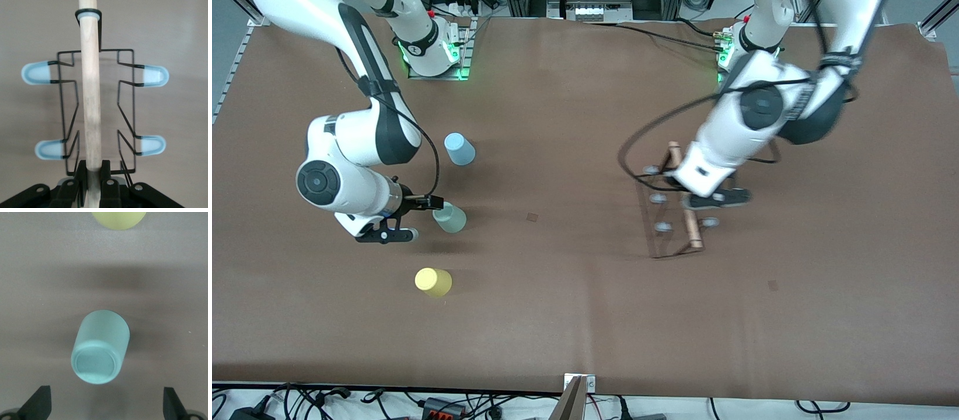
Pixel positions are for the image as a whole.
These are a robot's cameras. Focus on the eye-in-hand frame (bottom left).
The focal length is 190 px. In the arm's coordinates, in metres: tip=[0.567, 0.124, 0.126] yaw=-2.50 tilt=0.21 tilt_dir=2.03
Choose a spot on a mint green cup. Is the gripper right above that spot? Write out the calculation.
Mint green cup: pixel (99, 354)
Going straight down, the gripper lands at: (112, 363)
Gap right in the image ≈ -0.015 m
Gap up in the image ≈ 0.012 m
Image right, in the arm's axes = (cos(yaw), sin(yaw)) = (cos(-2.50), sin(-2.50)) = (-0.801, -0.598)
Image up, in the arm's axes = (-sin(yaw), cos(yaw)) = (0.598, -0.801)
Move = gap right × image right + gap up × image up = -0.015 × (-0.801, -0.598) + 0.012 × (0.598, -0.801) = (0.019, -0.001) m
Target = tip + move = (0.567, 0.124) + (0.019, -0.001) = (0.586, 0.123) m
Length of the move = √(0.019² + (-0.001)²) = 0.019 m
Lined up (within 0.02 m)? 0.019 < 0.02, so yes
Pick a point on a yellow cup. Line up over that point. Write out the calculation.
Yellow cup: pixel (118, 214)
Going straight down, the gripper lands at: (112, 363)
Gap right in the image ≈ 0.008 m
Gap up in the image ≈ 0.148 m
Image right, in the arm's axes = (cos(yaw), sin(yaw)) = (cos(-2.50), sin(-2.50)) = (-0.801, -0.598)
Image up, in the arm's axes = (-sin(yaw), cos(yaw)) = (0.598, -0.801)
Move = gap right × image right + gap up × image up = 0.008 × (-0.801, -0.598) + 0.148 × (0.598, -0.801) = (0.082, -0.123) m
Target = tip + move = (0.567, 0.124) + (0.082, -0.123) = (0.649, 0.001) m
Length of the move = √(0.082² + (-0.123)²) = 0.148 m
Lined up to begin with (within 0.02 m)? 0.148 ≥ 0.02, so no
